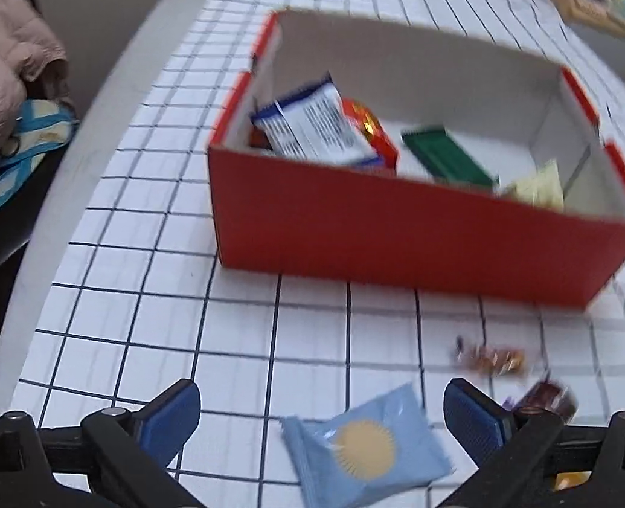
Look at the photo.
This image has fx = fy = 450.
1. Compute the norm of the vector from the desk @ 134,262 to the light blue packet @ 367,449. A rough figure will do. Spell it out.
Twenty-one centimetres
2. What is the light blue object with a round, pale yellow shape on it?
It is a small sealed packet.
3. Range to the red box @ 424,244? A rough figure will do. Spell it out.
Twenty-seven centimetres
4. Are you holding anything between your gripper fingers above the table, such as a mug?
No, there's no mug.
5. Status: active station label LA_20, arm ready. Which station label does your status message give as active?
The active station label is LA_20.
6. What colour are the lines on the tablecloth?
Black or dark grey
